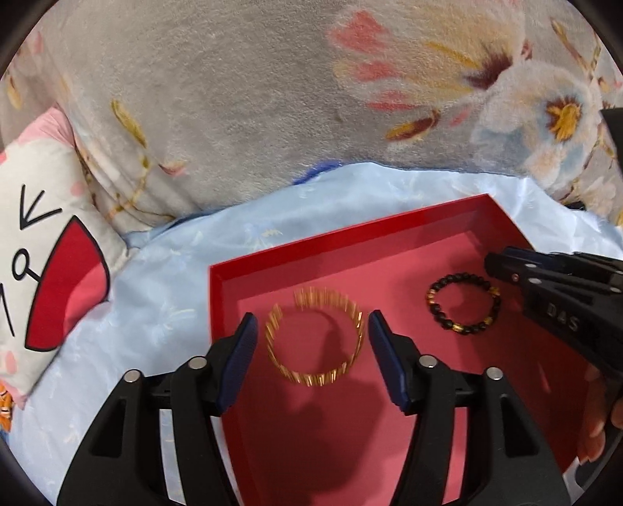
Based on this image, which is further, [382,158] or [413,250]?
[382,158]

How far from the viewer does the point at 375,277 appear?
189 millimetres

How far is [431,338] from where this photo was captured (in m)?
0.151

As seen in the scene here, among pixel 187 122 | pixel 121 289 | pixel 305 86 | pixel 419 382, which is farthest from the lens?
pixel 121 289

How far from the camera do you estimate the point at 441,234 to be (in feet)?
0.639

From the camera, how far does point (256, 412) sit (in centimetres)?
13.0

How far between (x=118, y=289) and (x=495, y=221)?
0.402 m

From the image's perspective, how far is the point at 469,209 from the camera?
181 millimetres

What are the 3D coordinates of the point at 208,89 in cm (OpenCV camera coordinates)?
(-9.1, -14.4, 16.2)

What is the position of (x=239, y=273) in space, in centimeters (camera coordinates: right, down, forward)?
(-5.3, 1.5, 17.0)

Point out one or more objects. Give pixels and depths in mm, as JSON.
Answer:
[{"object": "tray", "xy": [499, 215], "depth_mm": 166}]

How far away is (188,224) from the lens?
0.262 metres

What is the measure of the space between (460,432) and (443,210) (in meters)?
0.169

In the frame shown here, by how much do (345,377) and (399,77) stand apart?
0.232 meters

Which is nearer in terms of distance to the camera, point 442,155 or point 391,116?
point 391,116

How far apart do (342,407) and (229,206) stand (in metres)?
0.245

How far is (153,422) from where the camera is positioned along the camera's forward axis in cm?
5.1

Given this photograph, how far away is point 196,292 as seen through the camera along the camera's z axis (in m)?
0.201
